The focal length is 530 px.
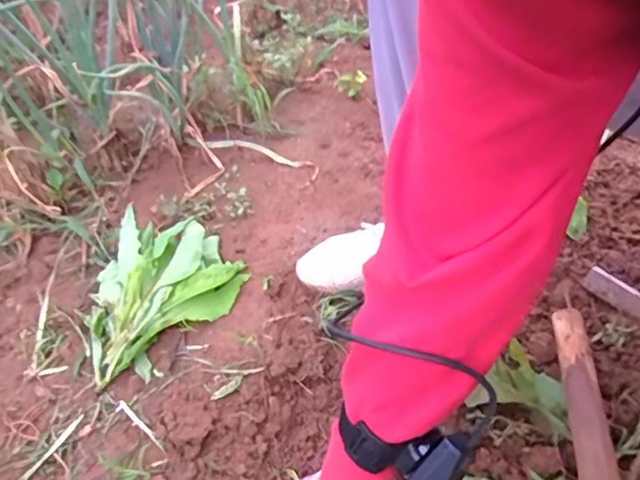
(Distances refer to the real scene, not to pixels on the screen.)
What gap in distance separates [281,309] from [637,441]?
413 mm

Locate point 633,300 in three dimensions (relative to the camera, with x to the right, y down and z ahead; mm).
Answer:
(373, 72, 621)

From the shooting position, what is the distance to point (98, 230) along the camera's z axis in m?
0.822

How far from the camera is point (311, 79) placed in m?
1.090

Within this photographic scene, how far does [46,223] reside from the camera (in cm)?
84.8

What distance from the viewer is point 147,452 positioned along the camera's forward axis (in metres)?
0.566

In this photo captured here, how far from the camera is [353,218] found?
2.491 ft

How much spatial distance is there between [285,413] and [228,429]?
0.067m

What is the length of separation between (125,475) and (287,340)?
226mm

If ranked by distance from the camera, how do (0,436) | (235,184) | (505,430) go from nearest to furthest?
1. (505,430)
2. (0,436)
3. (235,184)

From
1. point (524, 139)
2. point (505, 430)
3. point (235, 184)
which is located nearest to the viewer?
point (524, 139)

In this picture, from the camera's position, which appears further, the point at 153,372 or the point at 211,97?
the point at 211,97

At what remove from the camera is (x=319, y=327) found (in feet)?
2.118

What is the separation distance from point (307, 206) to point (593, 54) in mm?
615

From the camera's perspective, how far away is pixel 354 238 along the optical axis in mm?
702

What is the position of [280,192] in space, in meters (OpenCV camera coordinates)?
(-0.064, -0.078, 0.859)

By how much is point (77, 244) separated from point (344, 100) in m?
0.541

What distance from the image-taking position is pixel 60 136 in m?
0.936

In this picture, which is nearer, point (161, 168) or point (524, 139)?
point (524, 139)

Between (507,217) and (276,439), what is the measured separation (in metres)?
0.425

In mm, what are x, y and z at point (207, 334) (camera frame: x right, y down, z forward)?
(-139, 117, 656)

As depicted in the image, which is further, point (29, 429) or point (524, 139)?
point (29, 429)

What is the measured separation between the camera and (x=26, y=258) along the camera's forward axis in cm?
80.5
